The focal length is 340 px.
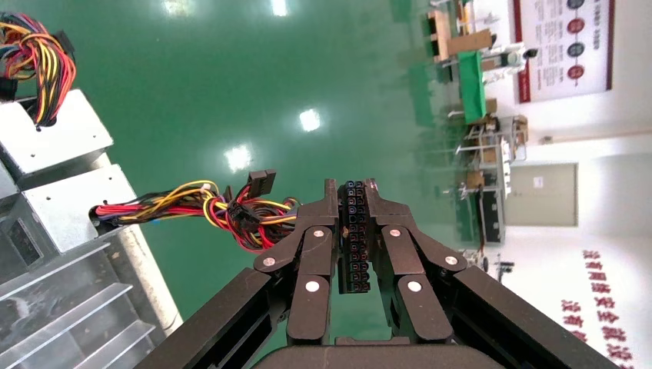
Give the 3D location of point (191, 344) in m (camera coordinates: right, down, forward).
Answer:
(-0.030, 0.034, 0.073)

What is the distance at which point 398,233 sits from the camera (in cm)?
11.3

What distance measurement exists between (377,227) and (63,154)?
12.55 inches

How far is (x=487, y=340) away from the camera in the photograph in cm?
8.7

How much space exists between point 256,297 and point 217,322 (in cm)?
1.3

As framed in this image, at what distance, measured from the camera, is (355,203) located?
15.0cm

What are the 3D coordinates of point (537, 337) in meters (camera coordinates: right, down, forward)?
(0.046, 0.033, 0.073)

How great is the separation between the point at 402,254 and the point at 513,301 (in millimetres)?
31

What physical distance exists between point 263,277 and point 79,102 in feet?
1.114

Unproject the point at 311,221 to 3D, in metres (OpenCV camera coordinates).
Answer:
(-0.006, 0.012, 0.122)

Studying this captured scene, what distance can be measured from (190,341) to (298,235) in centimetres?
4.8

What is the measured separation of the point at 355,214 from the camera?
0.485ft

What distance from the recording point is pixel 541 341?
72mm

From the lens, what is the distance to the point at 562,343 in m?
0.072

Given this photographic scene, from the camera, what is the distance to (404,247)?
0.106m

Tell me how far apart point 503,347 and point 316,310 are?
4.8 cm

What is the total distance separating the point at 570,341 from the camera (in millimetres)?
72

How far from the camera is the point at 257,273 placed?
0.314 ft
